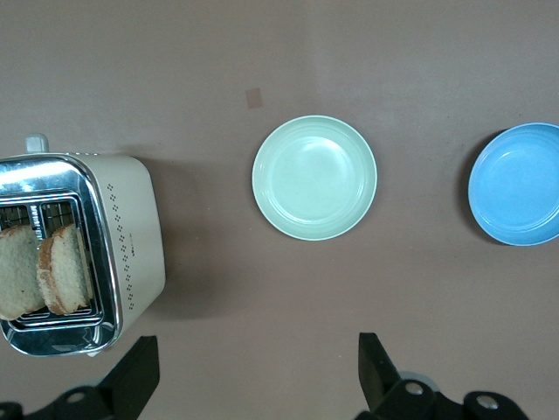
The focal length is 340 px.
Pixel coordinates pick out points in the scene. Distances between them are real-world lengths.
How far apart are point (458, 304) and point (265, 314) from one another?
0.343m

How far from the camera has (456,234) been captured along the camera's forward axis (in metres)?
0.578

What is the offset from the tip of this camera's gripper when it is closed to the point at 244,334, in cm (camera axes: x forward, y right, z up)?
(44.7, -5.7, -15.6)

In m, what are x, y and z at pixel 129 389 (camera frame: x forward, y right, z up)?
(0.122, -0.055, -0.064)

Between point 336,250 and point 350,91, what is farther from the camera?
point 336,250

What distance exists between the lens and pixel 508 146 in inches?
21.53

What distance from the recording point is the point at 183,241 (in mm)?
583

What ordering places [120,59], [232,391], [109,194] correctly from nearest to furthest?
1. [109,194]
2. [120,59]
3. [232,391]

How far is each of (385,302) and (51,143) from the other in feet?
2.067

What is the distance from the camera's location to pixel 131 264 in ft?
1.475

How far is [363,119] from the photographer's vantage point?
1.803 ft

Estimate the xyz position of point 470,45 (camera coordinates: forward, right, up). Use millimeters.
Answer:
(531, 298, 266)

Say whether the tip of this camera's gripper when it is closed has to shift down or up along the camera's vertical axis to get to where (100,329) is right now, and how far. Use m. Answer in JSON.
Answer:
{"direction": "down", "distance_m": 0.082}

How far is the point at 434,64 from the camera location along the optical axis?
1.756ft

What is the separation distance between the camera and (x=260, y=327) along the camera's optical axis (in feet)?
1.996

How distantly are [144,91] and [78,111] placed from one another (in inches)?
4.56

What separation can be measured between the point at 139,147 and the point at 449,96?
1.683 ft

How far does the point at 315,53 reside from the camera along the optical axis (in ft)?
1.751

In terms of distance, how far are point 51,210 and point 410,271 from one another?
1.789ft

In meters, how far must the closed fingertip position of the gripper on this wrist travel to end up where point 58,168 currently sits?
0.346

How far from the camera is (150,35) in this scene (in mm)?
530

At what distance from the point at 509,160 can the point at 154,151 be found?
587 mm

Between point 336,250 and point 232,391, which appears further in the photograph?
point 232,391

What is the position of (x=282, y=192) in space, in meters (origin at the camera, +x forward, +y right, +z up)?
(0.560, 0.000, 0.034)

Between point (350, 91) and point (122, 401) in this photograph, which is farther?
point (350, 91)

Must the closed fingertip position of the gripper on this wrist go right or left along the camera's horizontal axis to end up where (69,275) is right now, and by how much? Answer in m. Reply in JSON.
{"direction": "left", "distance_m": 0.233}

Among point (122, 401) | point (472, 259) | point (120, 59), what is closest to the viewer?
point (122, 401)
